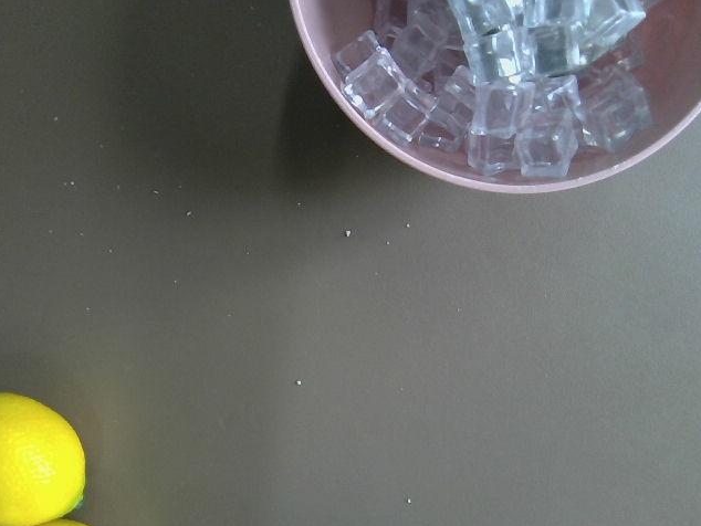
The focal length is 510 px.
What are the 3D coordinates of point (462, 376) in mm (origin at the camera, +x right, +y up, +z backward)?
(72, -72, -326)

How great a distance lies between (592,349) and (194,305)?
0.831ft

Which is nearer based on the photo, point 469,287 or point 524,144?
point 524,144

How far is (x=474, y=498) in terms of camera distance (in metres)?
0.334

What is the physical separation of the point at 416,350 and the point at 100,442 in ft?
0.697

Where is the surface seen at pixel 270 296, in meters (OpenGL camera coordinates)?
(-0.050, -0.021, -0.322)

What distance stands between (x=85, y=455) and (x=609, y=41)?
0.380 metres

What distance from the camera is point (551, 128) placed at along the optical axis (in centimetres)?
22.8

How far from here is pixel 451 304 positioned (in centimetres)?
32.2

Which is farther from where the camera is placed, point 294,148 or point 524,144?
point 294,148

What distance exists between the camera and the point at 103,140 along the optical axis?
0.312m

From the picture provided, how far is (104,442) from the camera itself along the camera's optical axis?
330 mm

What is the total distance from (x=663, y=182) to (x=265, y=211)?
9.70 inches

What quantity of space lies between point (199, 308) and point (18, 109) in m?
0.163

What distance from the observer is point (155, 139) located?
0.312 metres

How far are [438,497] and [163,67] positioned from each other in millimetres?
322

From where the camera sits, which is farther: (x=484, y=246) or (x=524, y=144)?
(x=484, y=246)

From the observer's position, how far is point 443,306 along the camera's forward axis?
1.057 feet

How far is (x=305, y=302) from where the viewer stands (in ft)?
1.056

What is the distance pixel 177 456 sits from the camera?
0.332 metres

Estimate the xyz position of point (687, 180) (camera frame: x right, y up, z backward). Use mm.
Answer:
(208, 51, -315)
